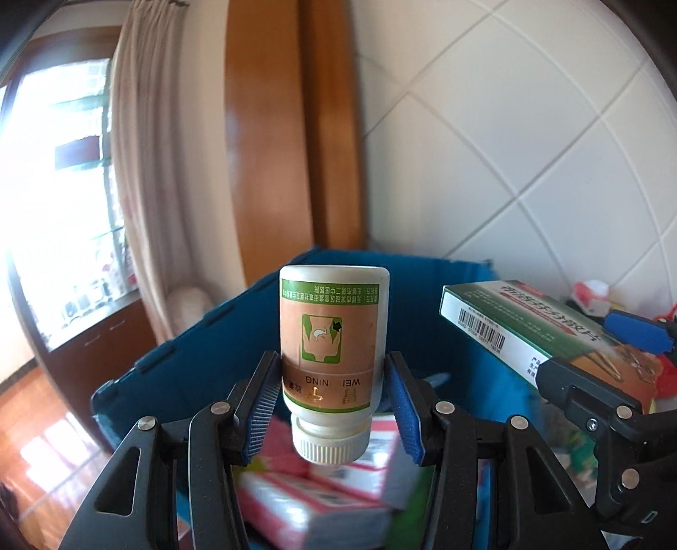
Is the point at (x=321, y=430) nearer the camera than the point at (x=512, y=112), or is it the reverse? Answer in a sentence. The nearer to the camera, of the point at (x=321, y=430) and the point at (x=512, y=112), is the point at (x=321, y=430).
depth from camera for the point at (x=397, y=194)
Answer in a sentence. Looking through the camera, the point at (x=397, y=194) is about 685 mm away.
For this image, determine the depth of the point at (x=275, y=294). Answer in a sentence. The image puts the point at (x=275, y=294) at a depth of 445 mm.
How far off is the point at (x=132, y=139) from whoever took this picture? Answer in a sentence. From the lens, the point at (x=132, y=139) is about 706 mm away.
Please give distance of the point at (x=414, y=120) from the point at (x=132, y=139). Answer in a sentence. The straight-line distance between the point at (x=414, y=120) and the point at (x=132, y=139) is 1077 mm.
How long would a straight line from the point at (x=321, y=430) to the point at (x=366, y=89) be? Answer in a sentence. The segment joining the point at (x=321, y=430) and the point at (x=366, y=89) has a length of 803 mm.
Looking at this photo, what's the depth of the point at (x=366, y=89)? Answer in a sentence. The scene depth at the point at (x=366, y=89) is 584 mm.
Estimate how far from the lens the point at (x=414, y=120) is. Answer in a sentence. The range from the camera to the point at (x=414, y=120) is 576 mm.
